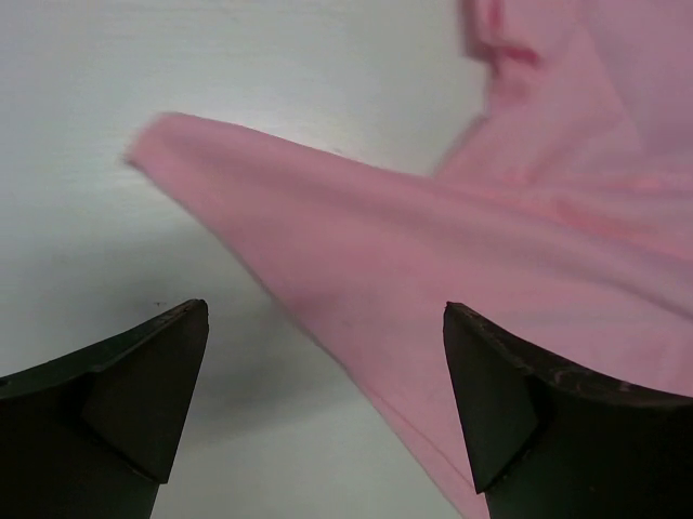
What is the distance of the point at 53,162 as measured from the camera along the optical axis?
0.695 feet

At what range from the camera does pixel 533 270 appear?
0.306m

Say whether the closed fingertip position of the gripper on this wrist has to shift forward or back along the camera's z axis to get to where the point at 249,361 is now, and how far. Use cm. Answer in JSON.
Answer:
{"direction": "forward", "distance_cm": 10.5}

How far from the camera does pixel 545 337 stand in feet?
1.033

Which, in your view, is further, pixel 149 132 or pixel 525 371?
pixel 149 132

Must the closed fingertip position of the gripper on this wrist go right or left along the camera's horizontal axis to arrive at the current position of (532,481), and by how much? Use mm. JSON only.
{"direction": "right", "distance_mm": 42}

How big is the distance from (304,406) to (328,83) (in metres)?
0.197

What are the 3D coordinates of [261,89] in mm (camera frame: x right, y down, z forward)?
(-43, -98, 237)

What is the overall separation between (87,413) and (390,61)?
24.6 cm

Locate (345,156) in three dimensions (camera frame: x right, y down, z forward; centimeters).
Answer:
(0.5, -6.5, 25.6)

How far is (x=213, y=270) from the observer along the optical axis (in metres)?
0.242

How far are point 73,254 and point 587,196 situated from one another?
0.340m

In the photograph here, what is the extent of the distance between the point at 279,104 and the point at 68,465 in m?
0.209

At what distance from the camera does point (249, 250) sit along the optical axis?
24.6cm

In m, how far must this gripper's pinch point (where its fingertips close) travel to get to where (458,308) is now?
0.046

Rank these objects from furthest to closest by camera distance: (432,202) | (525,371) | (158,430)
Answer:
(432,202) > (158,430) > (525,371)

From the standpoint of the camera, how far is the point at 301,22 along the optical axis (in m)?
0.239

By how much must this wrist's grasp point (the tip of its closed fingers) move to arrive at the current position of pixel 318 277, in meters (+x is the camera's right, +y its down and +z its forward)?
(-0.007, -0.008, 0.111)

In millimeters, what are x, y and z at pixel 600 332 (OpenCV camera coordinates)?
(205, 54, 329)

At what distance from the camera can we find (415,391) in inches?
11.38

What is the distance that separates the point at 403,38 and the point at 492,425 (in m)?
0.236

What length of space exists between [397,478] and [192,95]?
27.8 cm

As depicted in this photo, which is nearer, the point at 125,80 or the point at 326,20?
the point at 125,80

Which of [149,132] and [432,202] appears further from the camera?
[432,202]

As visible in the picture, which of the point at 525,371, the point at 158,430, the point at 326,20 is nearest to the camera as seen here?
the point at 525,371

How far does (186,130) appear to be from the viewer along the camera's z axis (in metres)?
0.229

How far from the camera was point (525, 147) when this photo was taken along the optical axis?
293 millimetres
